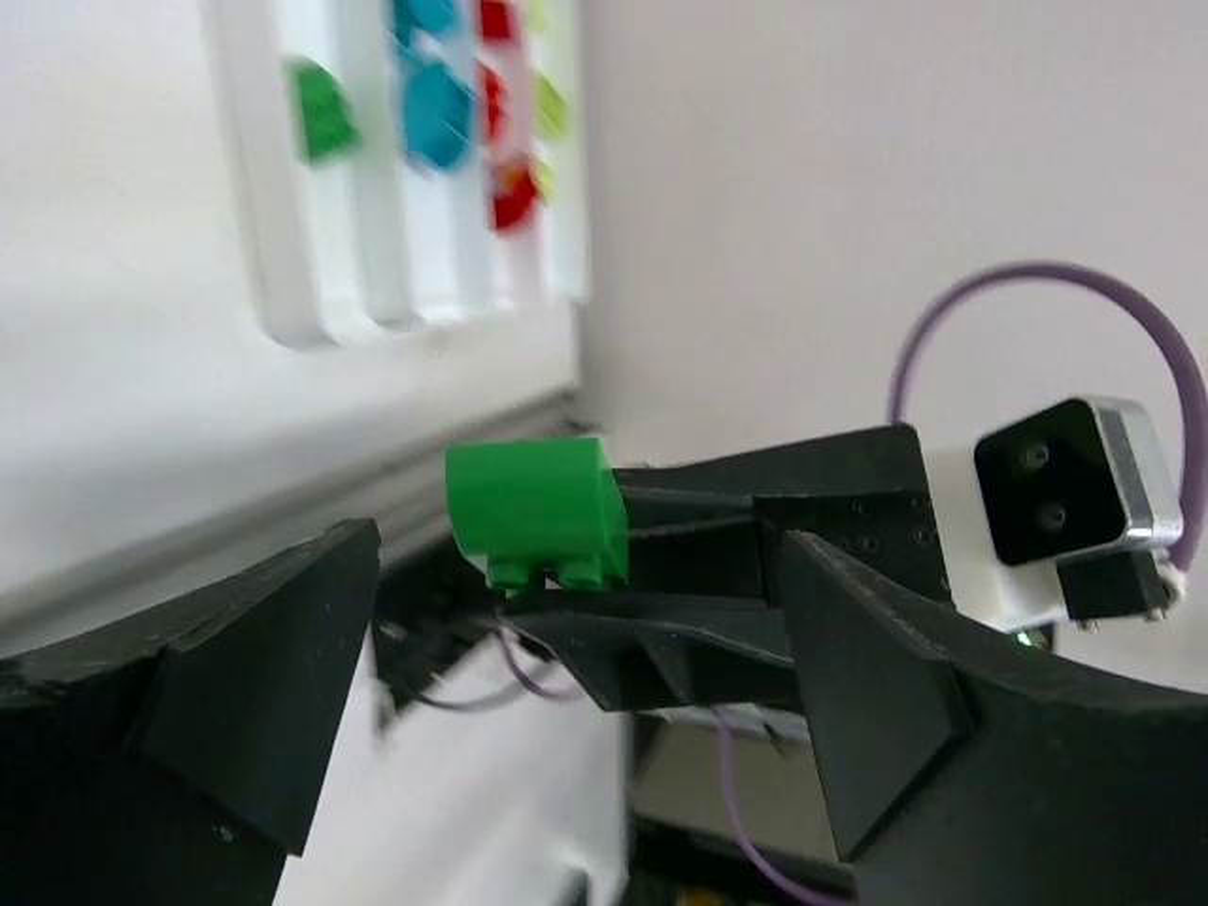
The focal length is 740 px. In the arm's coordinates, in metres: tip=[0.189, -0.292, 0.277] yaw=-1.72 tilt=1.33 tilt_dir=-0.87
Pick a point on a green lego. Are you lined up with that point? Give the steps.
Green lego: at (535, 504)
Spot straight below the gripper: (526, 539)
Gap right in the image ~ 0.002 m
Gap up in the image ~ 0.007 m
Image right, in the arm's axes = (cos(yaw), sin(yaw)) = (cos(-1.72), sin(-1.72)) = (-0.149, -0.989)
Image up, in the arm's axes = (-sin(yaw), cos(yaw)) = (0.989, -0.149)
Move = gap right * image right + gap up * image up = 0.002 * (-0.149, -0.989) + 0.007 * (0.989, -0.149) = (0.007, -0.003) m
Target = tip + move = (0.189, -0.292) + (0.007, -0.003) = (0.196, -0.295) m
Distance to move = sqrt(0.007**2 + (-0.003)**2) = 0.008 m
Lined up (within 0.02 m)? 0.008 < 0.02, so yes
